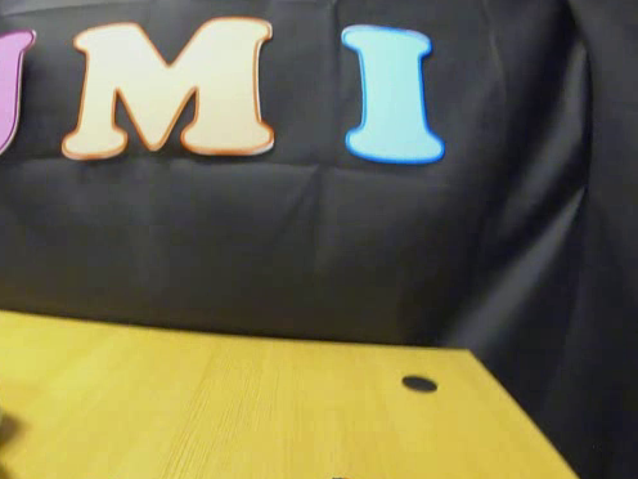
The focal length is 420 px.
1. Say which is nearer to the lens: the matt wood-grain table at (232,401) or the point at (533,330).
matt wood-grain table at (232,401)
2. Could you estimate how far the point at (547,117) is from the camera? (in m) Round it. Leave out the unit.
0.76
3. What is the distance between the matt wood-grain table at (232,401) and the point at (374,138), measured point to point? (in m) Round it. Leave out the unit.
0.53
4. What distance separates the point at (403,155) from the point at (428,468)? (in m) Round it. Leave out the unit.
0.55
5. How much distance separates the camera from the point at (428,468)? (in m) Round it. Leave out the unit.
0.38
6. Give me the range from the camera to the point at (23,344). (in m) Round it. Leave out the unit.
0.54
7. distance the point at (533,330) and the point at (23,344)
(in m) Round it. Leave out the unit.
1.01
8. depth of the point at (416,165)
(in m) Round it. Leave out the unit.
0.71
